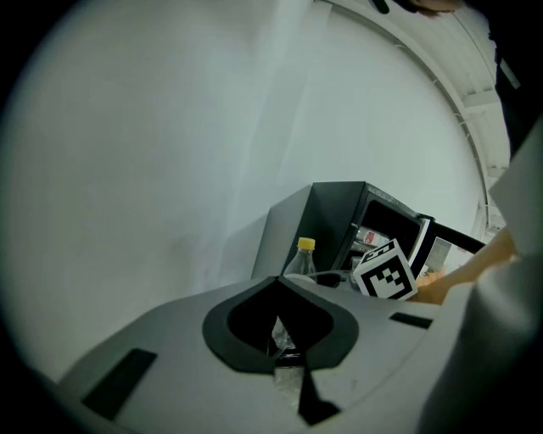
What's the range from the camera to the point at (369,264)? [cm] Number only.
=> 13.4
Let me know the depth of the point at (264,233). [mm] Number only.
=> 645
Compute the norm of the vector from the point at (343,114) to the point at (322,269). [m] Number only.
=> 0.737
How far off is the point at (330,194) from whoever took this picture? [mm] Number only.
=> 409
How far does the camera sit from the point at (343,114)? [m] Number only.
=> 0.514
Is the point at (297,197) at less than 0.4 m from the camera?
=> No.
